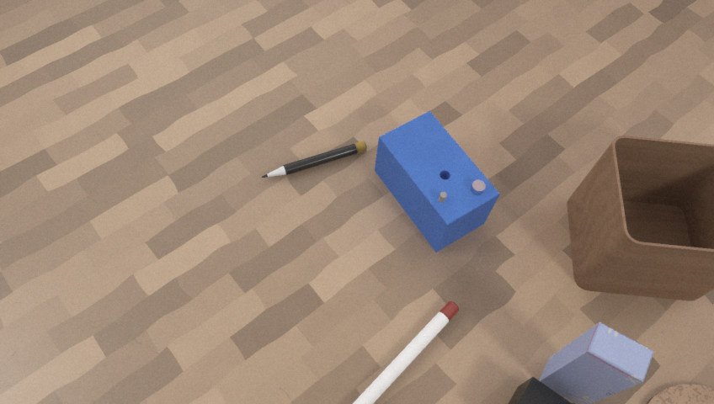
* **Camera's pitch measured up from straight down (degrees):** 28 degrees
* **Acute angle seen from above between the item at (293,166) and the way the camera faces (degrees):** 64 degrees
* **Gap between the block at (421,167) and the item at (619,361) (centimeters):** 10.4 cm
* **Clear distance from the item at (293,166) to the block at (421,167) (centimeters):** 1.8 cm
